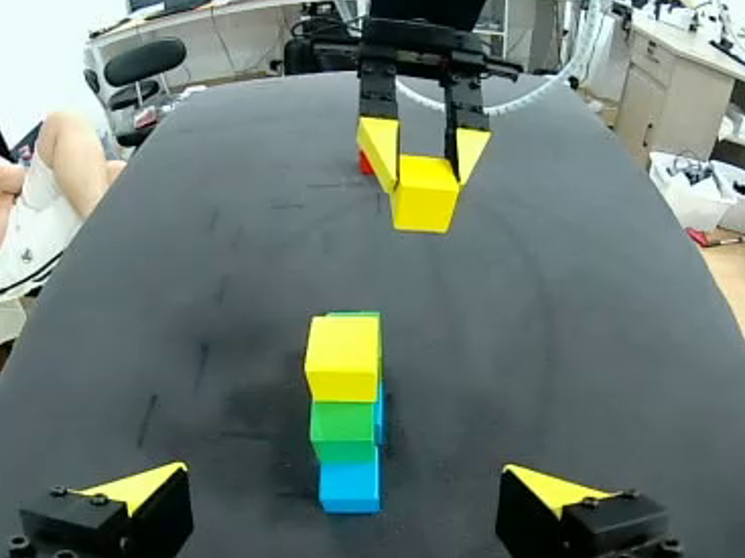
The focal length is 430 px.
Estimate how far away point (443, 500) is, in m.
0.225
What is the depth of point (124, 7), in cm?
221.0
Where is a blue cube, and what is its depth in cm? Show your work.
Location: (348, 483)
Edges: (319, 480), (378, 480)
Size in the image = 378 − 319 = 59 px
Physical size ≈ 3.0 cm
Depth = focal length × physical size / size in the image = 430 × 3.0 / 59 = 21.9 cm
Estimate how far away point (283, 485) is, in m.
0.239
